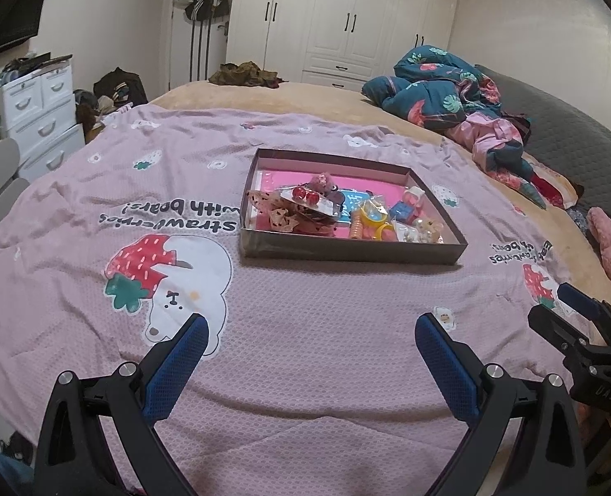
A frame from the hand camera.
Determine whether the spot at pixel (511, 116) or the spot at pixel (307, 146) is closer to the camera. -> The spot at pixel (307, 146)
Find the depth of the spot at pixel (159, 261). In centimeters, please. -> 25.0 cm
Looking at this photo, what's the depth of the spot at pixel (403, 305)? In centimeters, please. -> 26.0 cm
The spot at pixel (170, 107) — depth? In centimeters, please. -> 73.5 cm
In this picture, how far from the camera is the spot at pixel (165, 430)? In centimeters, please. -> 13.1 cm
Depth estimate for the spot at pixel (445, 223), please. In centimeters, please. -> 36.4 cm
